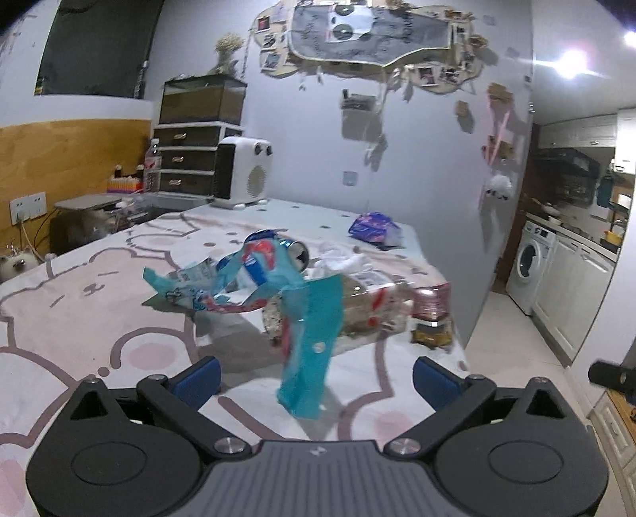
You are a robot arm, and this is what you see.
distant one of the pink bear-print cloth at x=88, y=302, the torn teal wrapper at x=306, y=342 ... the pink bear-print cloth
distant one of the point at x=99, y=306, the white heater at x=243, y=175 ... the white heater at x=243, y=175
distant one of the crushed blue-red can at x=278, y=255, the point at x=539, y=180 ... the point at x=539, y=180
